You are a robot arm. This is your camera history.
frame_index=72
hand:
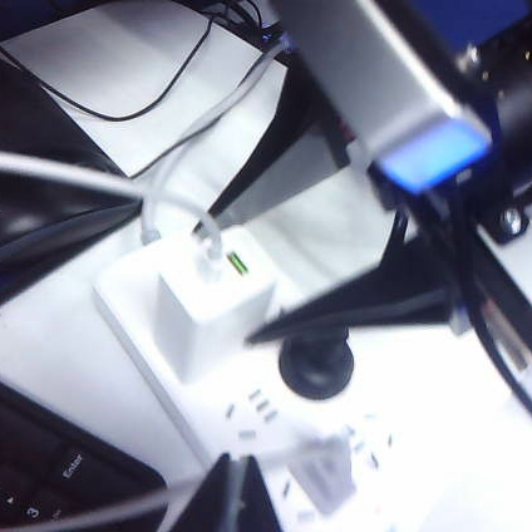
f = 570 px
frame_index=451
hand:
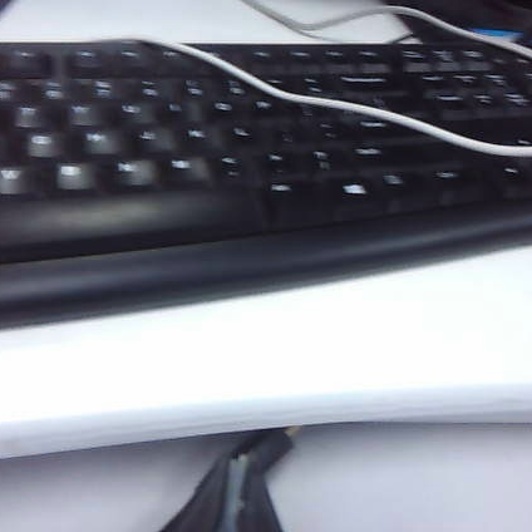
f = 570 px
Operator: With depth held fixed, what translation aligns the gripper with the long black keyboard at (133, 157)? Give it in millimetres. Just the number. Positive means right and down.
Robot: (-50, -2)
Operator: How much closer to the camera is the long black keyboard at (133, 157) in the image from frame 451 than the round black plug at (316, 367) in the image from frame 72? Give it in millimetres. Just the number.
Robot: 72
